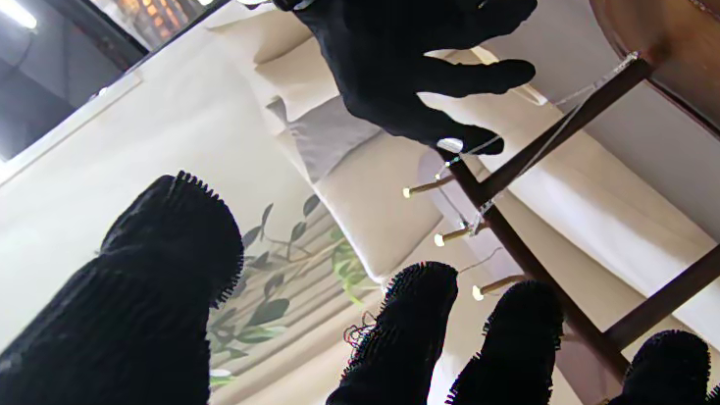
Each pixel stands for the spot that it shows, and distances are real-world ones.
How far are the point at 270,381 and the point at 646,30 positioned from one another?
1.718ft

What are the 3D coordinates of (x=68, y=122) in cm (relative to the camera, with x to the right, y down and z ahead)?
(-45.2, -12.8, 90.4)

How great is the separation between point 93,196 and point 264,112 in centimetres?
28.4

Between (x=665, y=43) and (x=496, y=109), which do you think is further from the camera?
(x=496, y=109)

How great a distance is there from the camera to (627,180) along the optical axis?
0.556m

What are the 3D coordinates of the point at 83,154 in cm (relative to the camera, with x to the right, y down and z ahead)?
(-41.0, -7.4, 86.8)

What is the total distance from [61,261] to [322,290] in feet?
1.330

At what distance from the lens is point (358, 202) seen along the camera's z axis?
64.1 cm

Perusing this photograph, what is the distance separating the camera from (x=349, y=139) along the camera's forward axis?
687 millimetres

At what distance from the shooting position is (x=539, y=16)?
51.1 cm

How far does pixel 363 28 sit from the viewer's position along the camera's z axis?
0.301 metres

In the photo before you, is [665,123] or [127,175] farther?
[127,175]

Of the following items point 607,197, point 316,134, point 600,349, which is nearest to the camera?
point 600,349

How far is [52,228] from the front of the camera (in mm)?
839

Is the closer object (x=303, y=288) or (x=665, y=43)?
(x=665, y=43)

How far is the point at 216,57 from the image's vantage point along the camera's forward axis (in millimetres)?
838

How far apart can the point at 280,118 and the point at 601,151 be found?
1.385 feet

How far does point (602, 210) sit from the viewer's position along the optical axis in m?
0.545

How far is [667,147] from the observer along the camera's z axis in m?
0.440

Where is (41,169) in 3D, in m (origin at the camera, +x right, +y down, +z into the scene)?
(-0.481, -0.053, 0.889)

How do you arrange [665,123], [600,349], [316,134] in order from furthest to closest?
[316,134]
[665,123]
[600,349]

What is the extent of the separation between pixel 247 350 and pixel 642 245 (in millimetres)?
455

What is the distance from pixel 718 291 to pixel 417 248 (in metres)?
0.299
